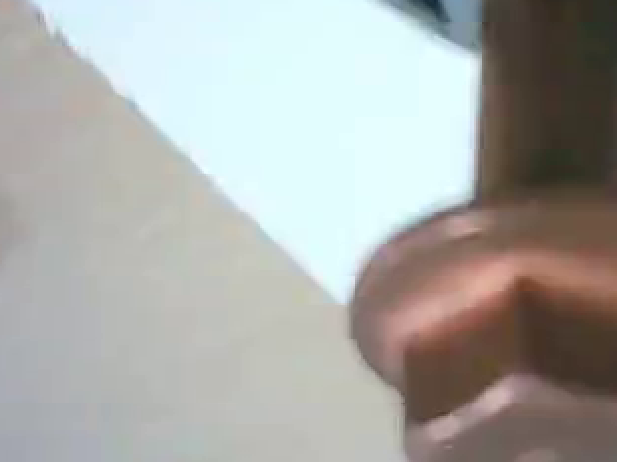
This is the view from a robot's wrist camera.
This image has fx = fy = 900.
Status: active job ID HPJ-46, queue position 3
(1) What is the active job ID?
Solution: HPJ-46
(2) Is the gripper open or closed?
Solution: Can't tell from this view
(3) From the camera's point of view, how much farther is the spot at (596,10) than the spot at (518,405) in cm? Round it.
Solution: 3 cm
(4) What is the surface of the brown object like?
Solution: It looks smooth and slightly shiny, with angular facets.
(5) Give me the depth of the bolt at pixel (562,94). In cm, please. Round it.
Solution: 12 cm
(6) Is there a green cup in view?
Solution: No, there isn't
